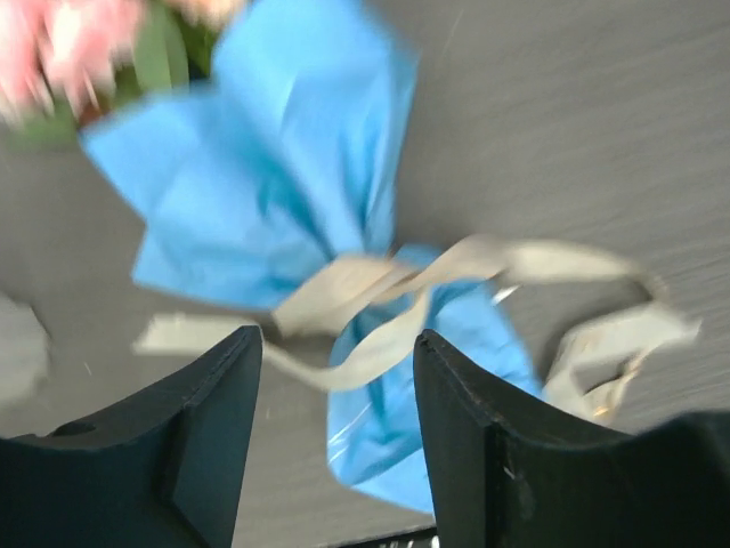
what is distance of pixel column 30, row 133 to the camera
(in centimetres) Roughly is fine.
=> 35 centimetres
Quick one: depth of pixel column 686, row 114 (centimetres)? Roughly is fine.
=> 35 centimetres
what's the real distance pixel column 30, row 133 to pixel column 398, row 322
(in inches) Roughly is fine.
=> 12 inches
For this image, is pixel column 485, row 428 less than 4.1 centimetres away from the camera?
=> No
